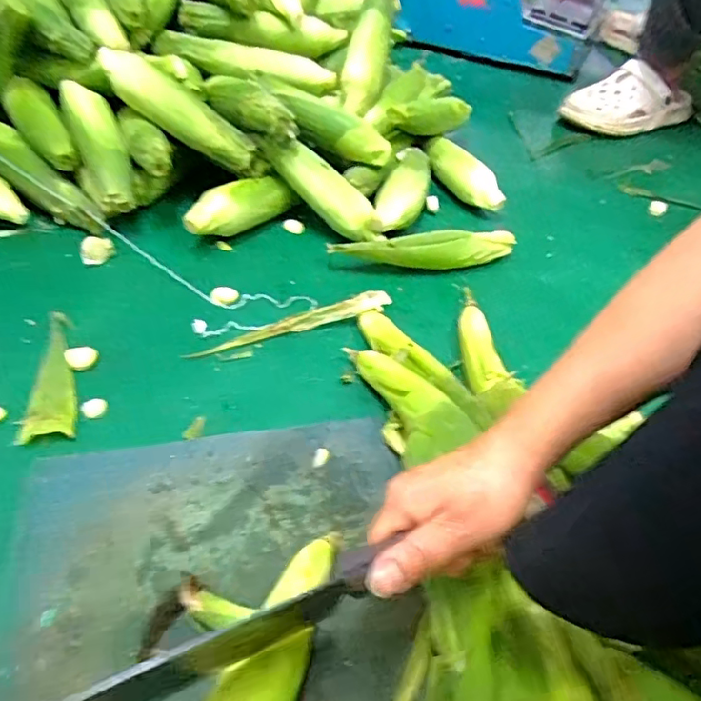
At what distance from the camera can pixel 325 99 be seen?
831mm

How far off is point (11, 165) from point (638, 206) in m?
0.91

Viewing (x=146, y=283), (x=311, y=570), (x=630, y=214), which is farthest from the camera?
(x=630, y=214)

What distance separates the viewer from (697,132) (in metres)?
1.08

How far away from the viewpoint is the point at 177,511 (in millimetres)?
444

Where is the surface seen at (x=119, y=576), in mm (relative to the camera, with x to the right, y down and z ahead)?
(-169, 166, 404)

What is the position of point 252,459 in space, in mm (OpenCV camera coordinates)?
(-86, 96, 486)

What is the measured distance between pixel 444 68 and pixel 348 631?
1.30 metres

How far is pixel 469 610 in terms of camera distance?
1.171 ft

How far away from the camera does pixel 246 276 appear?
2.214ft

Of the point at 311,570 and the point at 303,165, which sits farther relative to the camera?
the point at 303,165

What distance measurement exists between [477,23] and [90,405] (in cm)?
121.8

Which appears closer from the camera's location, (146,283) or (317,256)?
(146,283)

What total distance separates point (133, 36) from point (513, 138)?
0.67 metres

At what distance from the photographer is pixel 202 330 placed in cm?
60.7

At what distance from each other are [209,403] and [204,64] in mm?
526

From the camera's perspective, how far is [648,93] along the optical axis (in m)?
1.07

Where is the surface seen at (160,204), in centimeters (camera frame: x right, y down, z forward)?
(-26.5, -20.4, 76.9)

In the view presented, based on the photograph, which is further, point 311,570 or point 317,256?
point 317,256

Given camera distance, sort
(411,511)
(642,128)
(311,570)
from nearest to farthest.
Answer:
(411,511), (311,570), (642,128)

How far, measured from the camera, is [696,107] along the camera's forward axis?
1097 mm

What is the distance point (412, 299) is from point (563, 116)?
26.62 inches

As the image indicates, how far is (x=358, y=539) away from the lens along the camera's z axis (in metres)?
0.43
